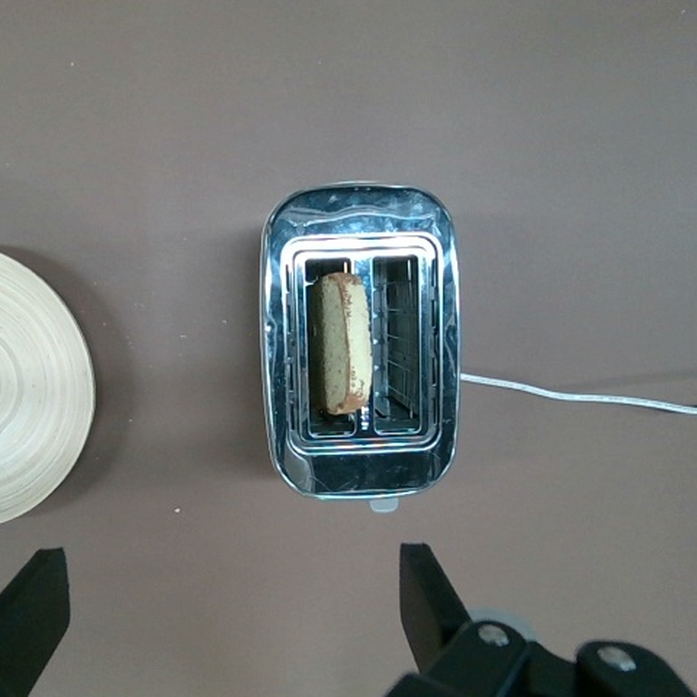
**Question:** If I draw an arrow from the toast to the gripper, does it point right or left?
**Answer:** left

**Question:** To close up the packing gap between the gripper and the toast, which direction should the toast be pushed, as seen from the camera, right or left?
**Answer:** left

**Question:** Would pushing the toaster toward the gripper mean moving it rightward in the camera's view?
**Answer:** no

**Question:** Sliding a ruler held flat across the picture from its bottom edge upward, which of the toast or the toaster does the ruler reach first?
**Answer:** the toaster

